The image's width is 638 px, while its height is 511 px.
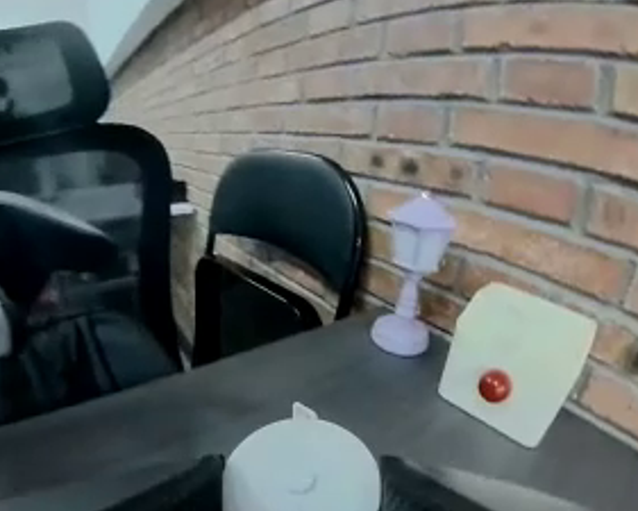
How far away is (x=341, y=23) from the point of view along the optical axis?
512mm

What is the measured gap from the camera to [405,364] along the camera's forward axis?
389 millimetres

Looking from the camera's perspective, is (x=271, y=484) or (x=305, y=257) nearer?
(x=271, y=484)

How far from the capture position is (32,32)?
1.062ft

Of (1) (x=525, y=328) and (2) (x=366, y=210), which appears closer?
(1) (x=525, y=328)

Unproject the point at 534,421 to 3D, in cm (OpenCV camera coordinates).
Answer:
(19.8, 14.7, 26.4)

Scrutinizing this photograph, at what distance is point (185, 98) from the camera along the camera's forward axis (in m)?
1.100

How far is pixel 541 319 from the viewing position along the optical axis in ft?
0.995

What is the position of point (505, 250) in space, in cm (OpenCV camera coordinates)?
(21.7, -0.8, 37.6)

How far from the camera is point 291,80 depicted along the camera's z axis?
2.081 feet

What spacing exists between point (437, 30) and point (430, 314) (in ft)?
1.246

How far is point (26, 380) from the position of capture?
279mm

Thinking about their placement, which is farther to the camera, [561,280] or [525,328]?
[561,280]

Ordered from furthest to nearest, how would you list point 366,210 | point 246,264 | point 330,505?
point 246,264
point 366,210
point 330,505

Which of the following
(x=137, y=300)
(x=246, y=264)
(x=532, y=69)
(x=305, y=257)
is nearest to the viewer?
(x=532, y=69)

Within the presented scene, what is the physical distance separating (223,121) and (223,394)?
77.1 cm

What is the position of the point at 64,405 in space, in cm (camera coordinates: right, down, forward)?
(-27.4, 15.8, 29.5)

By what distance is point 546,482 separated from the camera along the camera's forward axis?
0.232 m

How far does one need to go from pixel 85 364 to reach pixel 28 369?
0.206 ft

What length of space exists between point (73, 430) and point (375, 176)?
0.493 metres

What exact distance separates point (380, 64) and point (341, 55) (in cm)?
8.9

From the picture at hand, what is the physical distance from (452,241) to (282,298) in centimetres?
28.8

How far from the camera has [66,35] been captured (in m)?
0.340
